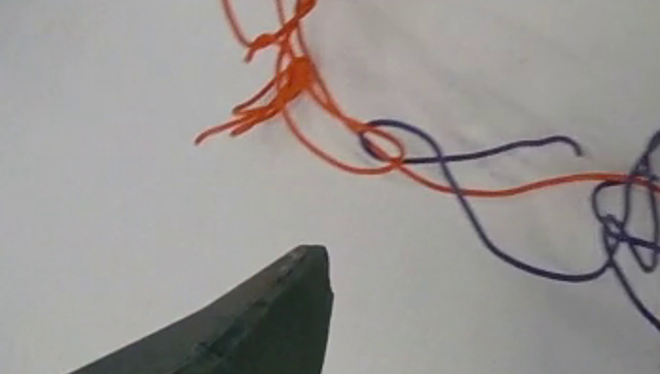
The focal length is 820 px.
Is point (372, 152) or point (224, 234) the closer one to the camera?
point (372, 152)

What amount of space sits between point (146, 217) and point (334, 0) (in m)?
0.110

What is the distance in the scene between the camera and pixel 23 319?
0.361 m

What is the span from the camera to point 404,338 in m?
0.265

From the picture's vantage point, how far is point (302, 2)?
0.311 meters

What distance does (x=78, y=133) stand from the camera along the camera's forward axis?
1.192 feet

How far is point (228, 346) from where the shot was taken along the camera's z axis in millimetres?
99

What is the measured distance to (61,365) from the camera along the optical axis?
345mm

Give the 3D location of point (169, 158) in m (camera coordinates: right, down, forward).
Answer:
(-0.059, -0.011, 0.334)

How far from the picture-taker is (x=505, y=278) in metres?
0.250

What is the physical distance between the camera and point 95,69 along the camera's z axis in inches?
14.36

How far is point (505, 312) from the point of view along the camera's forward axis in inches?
9.75

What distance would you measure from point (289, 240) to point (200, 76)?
3.12 inches

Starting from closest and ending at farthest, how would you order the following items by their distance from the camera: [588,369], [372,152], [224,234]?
[588,369], [372,152], [224,234]

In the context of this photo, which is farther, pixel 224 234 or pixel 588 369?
pixel 224 234

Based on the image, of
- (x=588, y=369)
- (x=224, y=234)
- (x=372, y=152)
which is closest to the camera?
(x=588, y=369)

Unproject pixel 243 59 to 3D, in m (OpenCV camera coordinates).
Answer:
(-0.031, -0.048, 0.322)

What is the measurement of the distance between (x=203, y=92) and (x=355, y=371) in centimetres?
12.5

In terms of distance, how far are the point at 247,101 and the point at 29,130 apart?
0.114 metres

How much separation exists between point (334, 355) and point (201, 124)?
0.106m

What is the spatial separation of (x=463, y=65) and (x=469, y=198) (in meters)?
0.045

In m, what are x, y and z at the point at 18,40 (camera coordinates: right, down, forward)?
(-0.133, -0.065, 0.395)
